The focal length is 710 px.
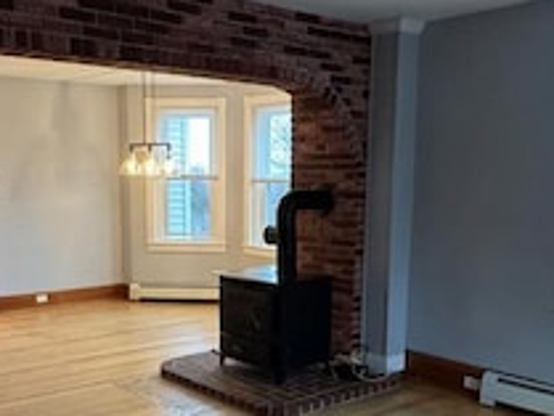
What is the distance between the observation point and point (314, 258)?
514 centimetres

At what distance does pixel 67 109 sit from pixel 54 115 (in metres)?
0.16

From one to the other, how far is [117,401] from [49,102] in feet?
13.8

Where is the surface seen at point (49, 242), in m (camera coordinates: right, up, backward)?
(-2.49, -0.40, -7.62)

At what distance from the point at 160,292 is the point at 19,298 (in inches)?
60.1

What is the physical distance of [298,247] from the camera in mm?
5248

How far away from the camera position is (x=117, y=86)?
7929 mm

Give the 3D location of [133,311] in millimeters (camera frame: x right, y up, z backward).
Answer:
(-1514, -1101, -7299)

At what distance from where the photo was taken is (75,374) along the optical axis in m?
4.90

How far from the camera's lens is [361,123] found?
4.89 m

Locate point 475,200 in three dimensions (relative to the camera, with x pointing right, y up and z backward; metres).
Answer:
(1.23, 0.03, -4.54)

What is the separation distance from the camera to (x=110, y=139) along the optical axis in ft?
26.3

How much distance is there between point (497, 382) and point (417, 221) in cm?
118

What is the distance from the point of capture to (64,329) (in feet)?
20.9

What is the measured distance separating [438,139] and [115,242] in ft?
15.0

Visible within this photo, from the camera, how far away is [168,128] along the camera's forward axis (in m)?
7.94

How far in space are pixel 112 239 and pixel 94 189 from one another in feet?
2.02

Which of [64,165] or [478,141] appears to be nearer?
[478,141]

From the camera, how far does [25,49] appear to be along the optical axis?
3308 mm
